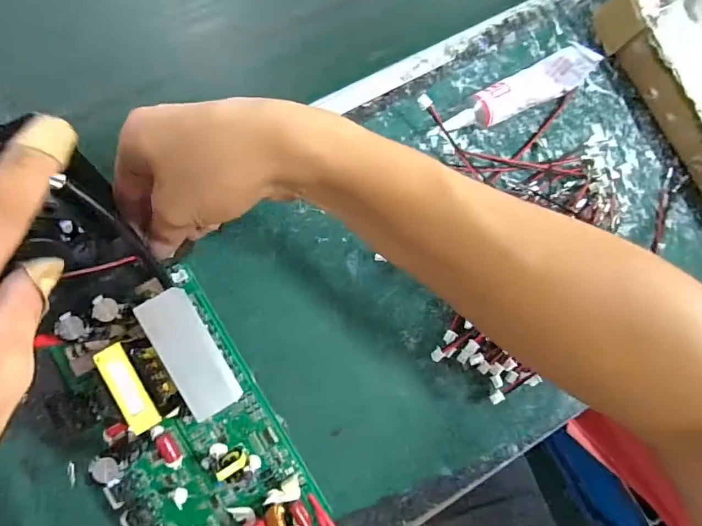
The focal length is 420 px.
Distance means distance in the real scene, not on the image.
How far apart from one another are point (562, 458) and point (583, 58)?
427 millimetres

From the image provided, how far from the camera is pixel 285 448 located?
0.895ft

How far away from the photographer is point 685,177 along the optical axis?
0.334 meters

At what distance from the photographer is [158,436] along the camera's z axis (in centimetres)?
25.5

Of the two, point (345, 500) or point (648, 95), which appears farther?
point (648, 95)

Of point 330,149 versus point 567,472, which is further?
point 567,472

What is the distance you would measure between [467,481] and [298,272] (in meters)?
0.184

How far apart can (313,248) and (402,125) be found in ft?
0.368

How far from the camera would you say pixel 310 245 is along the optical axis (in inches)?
11.55

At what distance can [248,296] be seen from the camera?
0.947 feet

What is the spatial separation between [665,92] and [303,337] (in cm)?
32.5

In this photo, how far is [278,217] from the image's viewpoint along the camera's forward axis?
29.0cm

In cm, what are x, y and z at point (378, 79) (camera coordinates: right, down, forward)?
(2.0, -13.6, 31.5)

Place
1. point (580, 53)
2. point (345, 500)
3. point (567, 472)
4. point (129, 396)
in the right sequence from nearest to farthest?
point (129, 396) < point (345, 500) < point (580, 53) < point (567, 472)

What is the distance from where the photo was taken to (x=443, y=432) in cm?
29.1

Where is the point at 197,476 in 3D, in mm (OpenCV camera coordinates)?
(-96, 133, 265)

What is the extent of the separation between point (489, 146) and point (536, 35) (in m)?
0.104

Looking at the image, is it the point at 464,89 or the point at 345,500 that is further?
the point at 464,89

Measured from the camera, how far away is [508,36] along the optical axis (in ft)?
1.092

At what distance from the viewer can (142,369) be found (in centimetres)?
22.5

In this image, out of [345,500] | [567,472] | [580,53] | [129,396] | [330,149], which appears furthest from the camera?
[567,472]

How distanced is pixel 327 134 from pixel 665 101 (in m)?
0.298

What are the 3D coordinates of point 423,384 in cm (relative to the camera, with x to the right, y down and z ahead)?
(5.0, 8.4, 29.2)
